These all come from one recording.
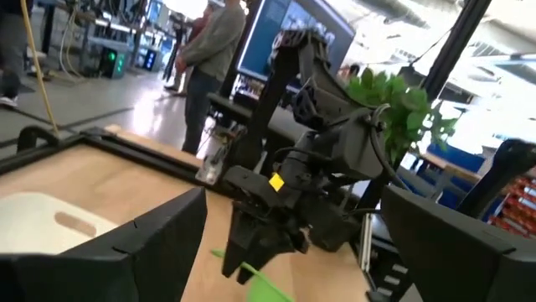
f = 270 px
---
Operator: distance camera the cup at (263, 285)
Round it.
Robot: Close to 0.47 m.
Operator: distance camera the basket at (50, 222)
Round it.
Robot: Estimated at 0.35 m.
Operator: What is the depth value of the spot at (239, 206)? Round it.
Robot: Depth: 0.30 m.
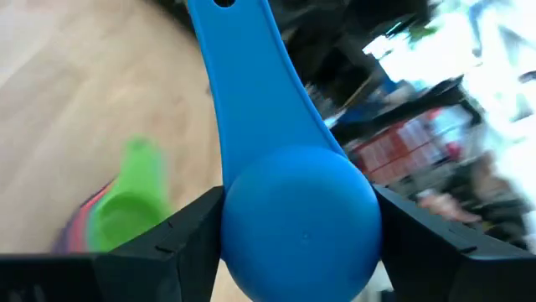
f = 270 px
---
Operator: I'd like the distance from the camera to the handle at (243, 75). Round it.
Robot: 0.11 m from the camera.
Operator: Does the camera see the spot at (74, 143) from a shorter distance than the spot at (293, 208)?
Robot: nope
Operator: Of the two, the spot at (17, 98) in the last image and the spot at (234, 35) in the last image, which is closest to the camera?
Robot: The spot at (234, 35) in the last image is nearer.
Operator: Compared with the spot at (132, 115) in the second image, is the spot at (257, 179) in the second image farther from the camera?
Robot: nope
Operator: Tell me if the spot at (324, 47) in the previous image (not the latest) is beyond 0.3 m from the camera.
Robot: yep
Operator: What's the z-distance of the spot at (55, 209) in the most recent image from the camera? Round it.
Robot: Roughly 0.23 m from the viewpoint.
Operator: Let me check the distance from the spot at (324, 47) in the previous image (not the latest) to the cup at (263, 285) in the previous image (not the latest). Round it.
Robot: Looks like 0.43 m.
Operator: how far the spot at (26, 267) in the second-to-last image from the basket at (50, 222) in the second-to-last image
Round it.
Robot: They're about 0.41 m apart.
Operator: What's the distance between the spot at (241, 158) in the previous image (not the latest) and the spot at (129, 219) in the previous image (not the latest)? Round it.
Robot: Straight line: 0.27 m.
